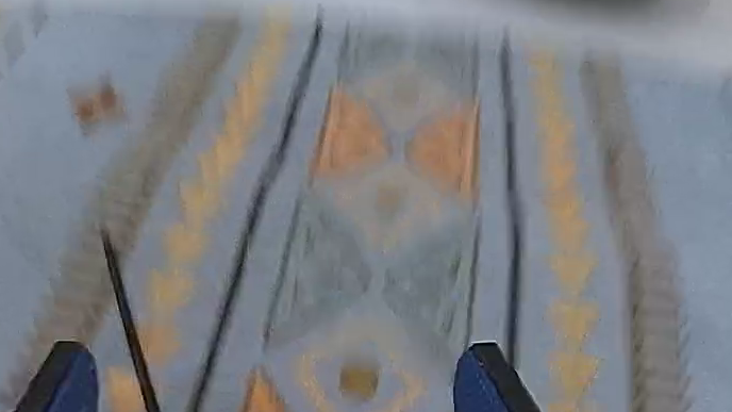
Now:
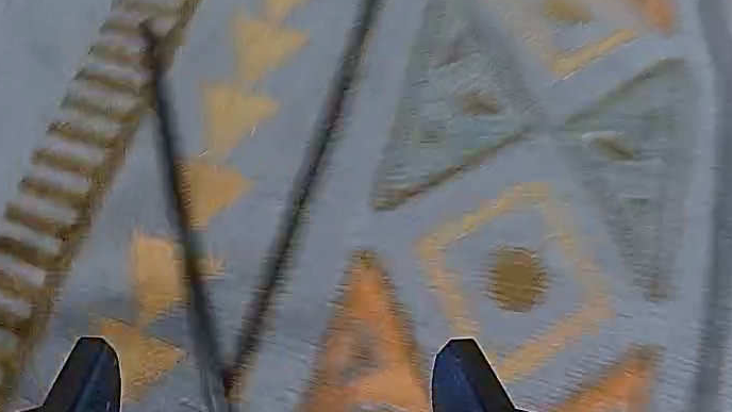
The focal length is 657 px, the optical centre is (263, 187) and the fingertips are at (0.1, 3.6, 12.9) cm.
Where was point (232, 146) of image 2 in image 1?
[168, 313]
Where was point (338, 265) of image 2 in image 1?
[243, 381]
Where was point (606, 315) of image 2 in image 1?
[422, 397]
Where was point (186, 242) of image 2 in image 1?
[143, 374]
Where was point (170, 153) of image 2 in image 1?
[127, 320]
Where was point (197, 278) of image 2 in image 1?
[152, 396]
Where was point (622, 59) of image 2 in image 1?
[434, 228]
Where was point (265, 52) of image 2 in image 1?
[186, 249]
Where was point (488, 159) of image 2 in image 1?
[338, 305]
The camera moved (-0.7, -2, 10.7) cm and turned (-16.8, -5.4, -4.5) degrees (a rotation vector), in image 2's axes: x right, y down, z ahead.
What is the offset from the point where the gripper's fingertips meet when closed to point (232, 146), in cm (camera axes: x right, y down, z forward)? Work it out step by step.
Same point in image 1: (168, 313)
Lens distortion: too large to triangulate
Depth by eye ≈ 20.0 cm
Right of the camera = (x - centre x) · depth / focal length = (232 - 263) · 20.0 / 657 = -0.9 cm
Down from the camera = (y - centre y) · depth / focal length = (146 - 187) · 20.0 / 657 = -1.2 cm
From the fingertips = (right, down, depth) - fingertips = (-0.9, -1.2, 20.0) - (0.1, 3.6, 12.9) = (-1.0, -4.8, 7.1) cm
Would the fingertips close on that exact spot? no
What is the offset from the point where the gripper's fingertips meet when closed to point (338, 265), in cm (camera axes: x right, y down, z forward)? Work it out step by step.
Same point in image 1: (243, 381)
Lens distortion: too large to triangulate
Depth by eye ≈ 18.1 cm
Right of the camera = (x - centre x) · depth / focal length = (338 - 263) · 18.1 / 657 = 2.1 cm
Down from the camera = (y - centre y) · depth / focal length = (265 - 187) · 18.1 / 657 = 2.1 cm
From the fingertips = (right, down, depth) - fingertips = (2.1, 2.1, 18.1) - (0.1, 3.6, 12.9) = (2.0, -1.5, 5.2) cm
Would the fingertips close on that exact spot? no
